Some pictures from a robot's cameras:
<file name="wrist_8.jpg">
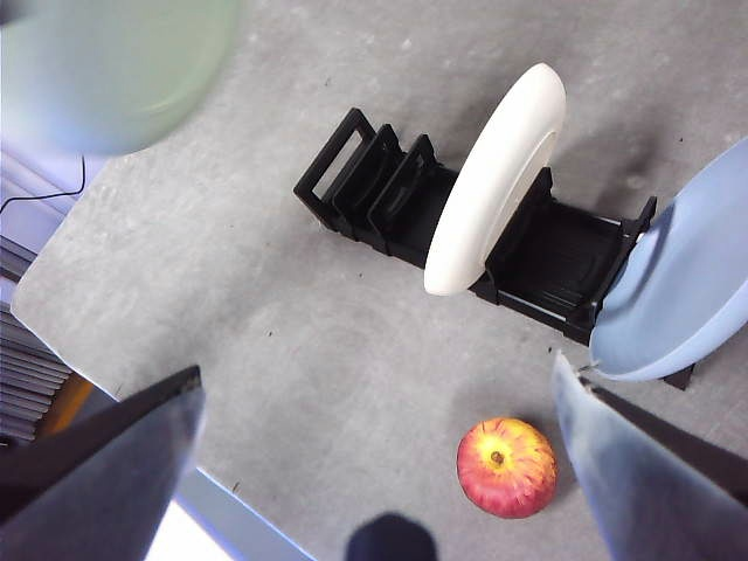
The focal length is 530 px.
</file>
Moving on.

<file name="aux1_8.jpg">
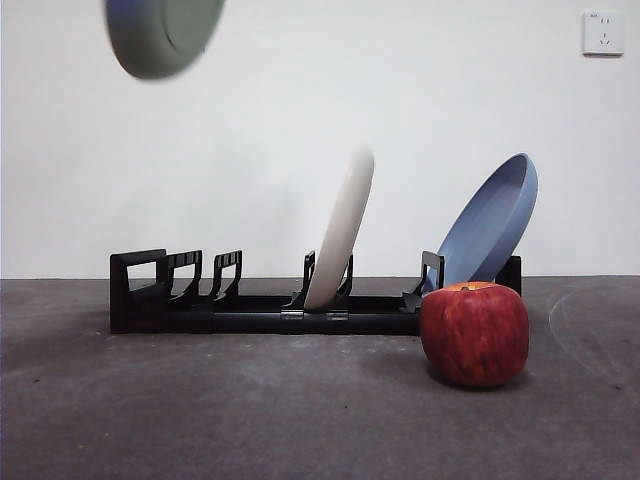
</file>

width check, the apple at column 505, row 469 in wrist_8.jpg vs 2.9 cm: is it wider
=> Yes.
